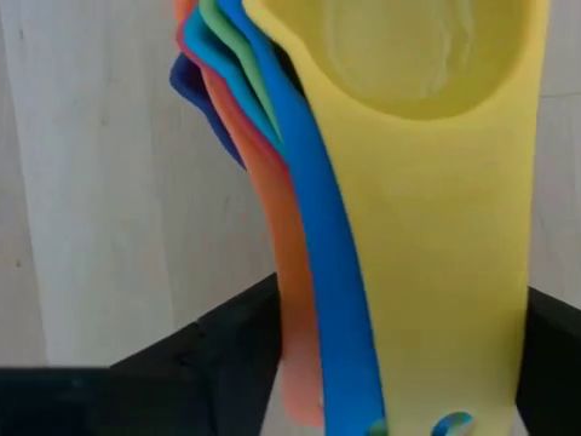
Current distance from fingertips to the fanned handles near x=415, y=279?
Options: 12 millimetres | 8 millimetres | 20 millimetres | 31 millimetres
31 millimetres
